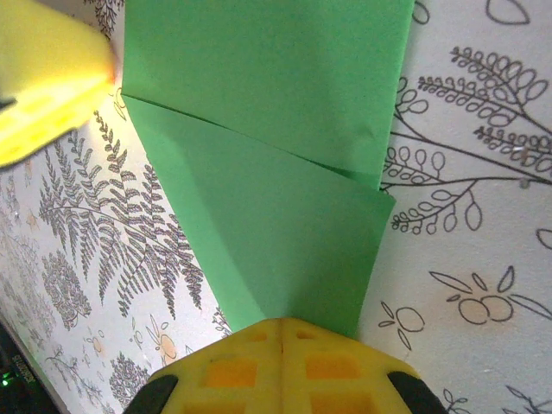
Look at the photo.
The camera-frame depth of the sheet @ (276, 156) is 8.3 cm.
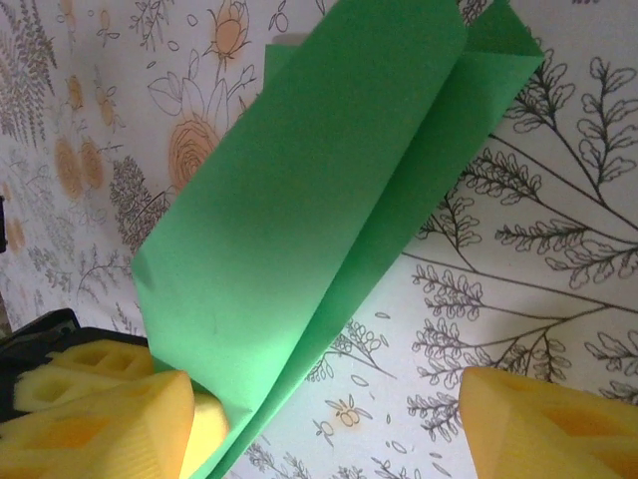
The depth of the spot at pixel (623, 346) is 7.8 cm.
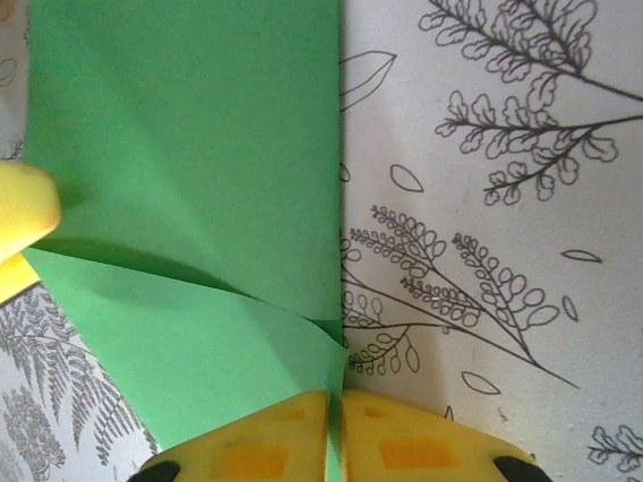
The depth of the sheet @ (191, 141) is 10.2 cm.
